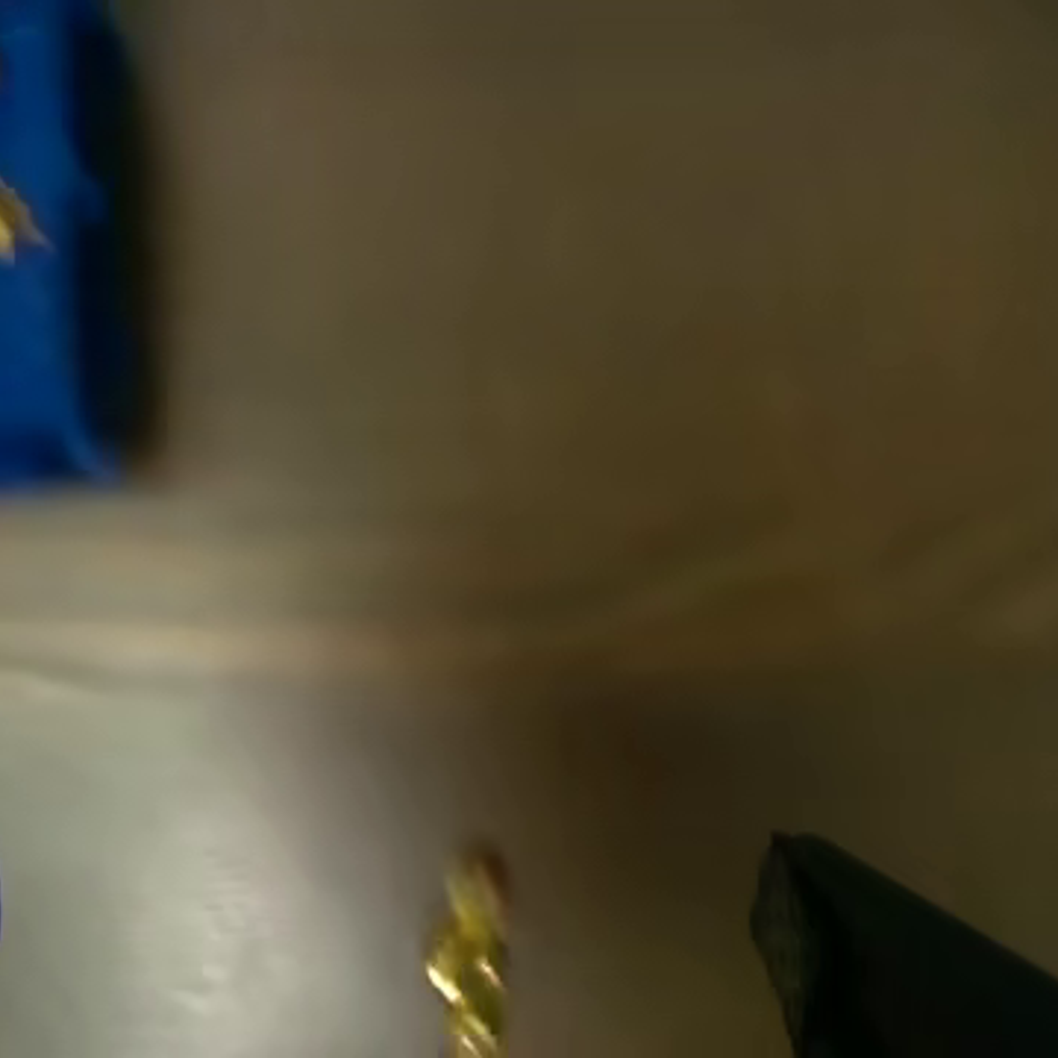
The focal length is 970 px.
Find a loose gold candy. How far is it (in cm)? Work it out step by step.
Position in the image: (471, 962)
Edges: (427, 952), (506, 952)
Size in pixels = 506 - 427 = 79 px
Physical size ≈ 2.3 cm
Depth = focal length * physical size / size in pixels = 970 * 2.3 / 79 = 28.2 cm
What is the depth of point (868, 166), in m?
0.310
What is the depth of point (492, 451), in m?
0.293
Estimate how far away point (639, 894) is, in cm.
28.0
